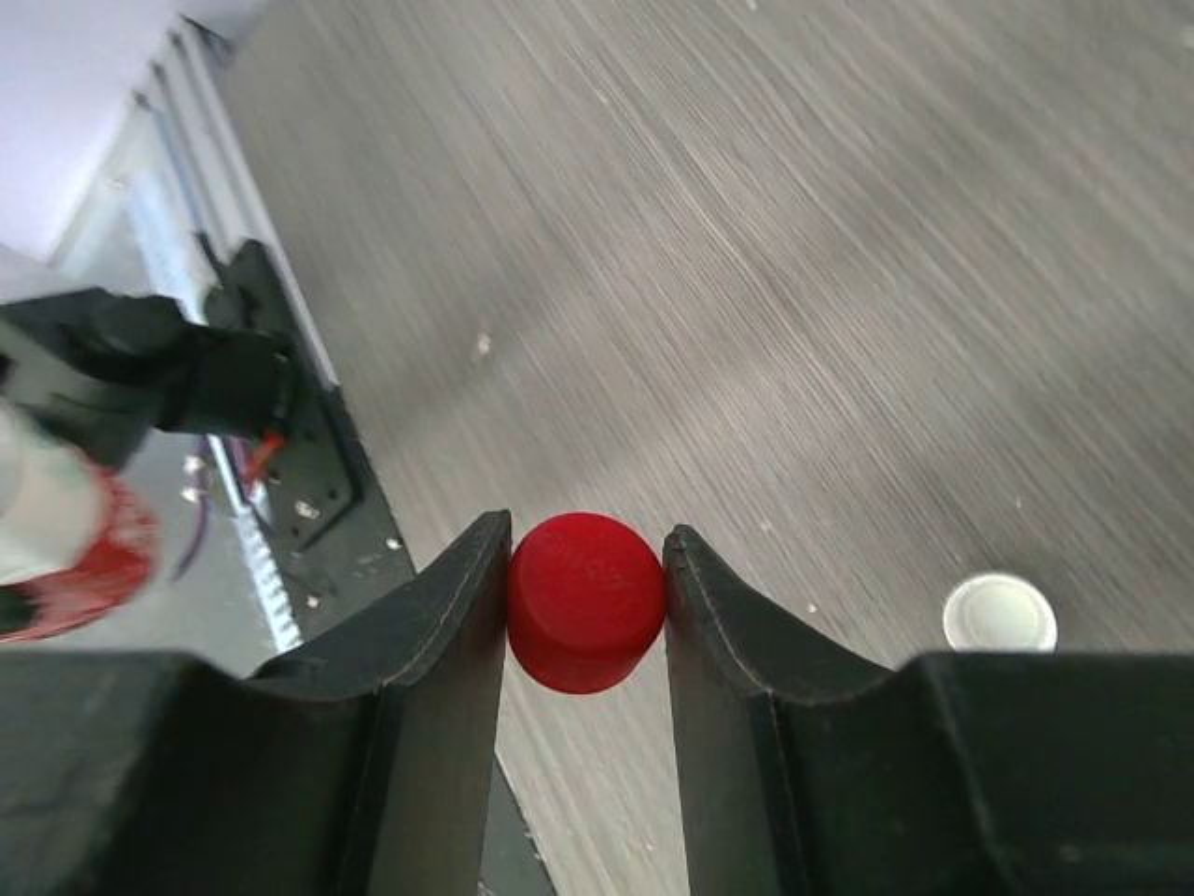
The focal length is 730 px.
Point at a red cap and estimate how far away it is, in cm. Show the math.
Position in the image: (586, 579)
Endpoints: (586, 514), (586, 693)
Size in pixels = 693 − 514 = 179 px
True size ≈ 3.2 cm
Depth = focal length × true size / size in pixels = 730 × 3.2 / 179 = 13.1 cm
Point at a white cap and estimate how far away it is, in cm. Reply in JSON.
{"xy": [997, 611], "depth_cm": 22.3}
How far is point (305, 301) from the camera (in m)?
0.441
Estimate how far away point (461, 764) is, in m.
0.095
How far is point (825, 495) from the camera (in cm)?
26.6
